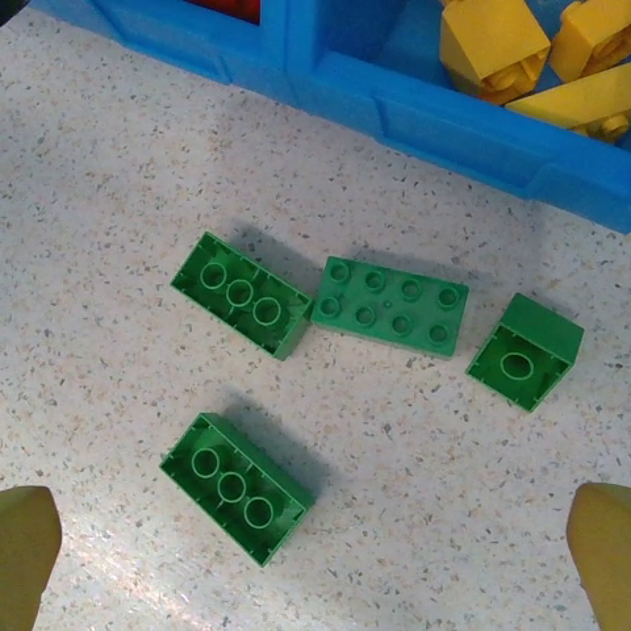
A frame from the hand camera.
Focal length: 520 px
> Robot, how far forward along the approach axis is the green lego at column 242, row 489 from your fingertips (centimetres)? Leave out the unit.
10.5
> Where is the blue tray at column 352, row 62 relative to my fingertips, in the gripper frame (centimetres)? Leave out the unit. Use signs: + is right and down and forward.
+1.8, -7.4, +16.6
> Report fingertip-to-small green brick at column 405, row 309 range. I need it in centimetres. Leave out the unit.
14.2
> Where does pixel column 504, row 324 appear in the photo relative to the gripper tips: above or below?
Above.
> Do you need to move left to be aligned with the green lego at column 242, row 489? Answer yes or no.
Yes.
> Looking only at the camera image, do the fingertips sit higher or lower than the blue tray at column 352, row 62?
Lower.
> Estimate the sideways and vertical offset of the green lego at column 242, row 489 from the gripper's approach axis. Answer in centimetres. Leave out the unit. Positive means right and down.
-3.0, +9.7
